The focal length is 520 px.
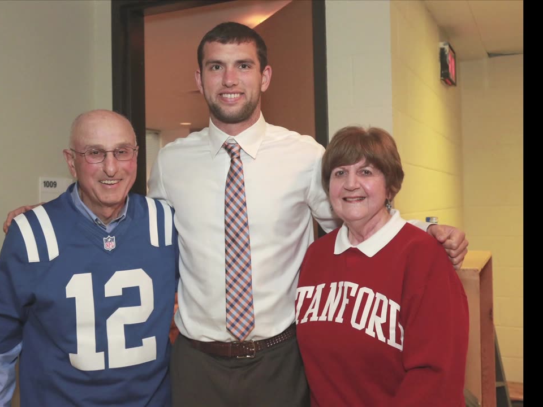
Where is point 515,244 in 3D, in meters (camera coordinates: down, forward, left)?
(0.39, 5.12, -2.32)

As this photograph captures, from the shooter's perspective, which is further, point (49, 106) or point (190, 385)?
point (49, 106)

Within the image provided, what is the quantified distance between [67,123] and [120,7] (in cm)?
74

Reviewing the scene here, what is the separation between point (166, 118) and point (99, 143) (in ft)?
28.5

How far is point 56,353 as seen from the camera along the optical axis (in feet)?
5.20

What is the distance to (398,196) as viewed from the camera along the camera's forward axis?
263 cm

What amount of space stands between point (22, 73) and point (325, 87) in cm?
146

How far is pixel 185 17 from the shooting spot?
4.24m

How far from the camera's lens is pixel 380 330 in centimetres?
146

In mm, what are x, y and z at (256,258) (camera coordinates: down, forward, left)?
(186, 1752, 51)

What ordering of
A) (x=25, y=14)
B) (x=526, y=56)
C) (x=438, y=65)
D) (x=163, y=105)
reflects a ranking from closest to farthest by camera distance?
(x=526, y=56), (x=25, y=14), (x=438, y=65), (x=163, y=105)

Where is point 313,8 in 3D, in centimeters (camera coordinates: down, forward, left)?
(-95, 255, -20)

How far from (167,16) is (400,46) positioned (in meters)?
2.28

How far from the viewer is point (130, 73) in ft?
9.66

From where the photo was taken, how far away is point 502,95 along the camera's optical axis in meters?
5.19

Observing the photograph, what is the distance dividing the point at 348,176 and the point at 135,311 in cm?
80

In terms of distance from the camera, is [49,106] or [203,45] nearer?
[203,45]

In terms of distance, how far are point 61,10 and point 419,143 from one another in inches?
86.4

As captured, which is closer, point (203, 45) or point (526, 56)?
point (526, 56)

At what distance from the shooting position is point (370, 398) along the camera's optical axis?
148 cm

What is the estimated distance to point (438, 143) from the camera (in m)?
3.92

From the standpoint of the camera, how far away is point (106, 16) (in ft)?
9.69

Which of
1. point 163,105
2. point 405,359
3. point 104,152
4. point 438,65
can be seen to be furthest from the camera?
point 163,105
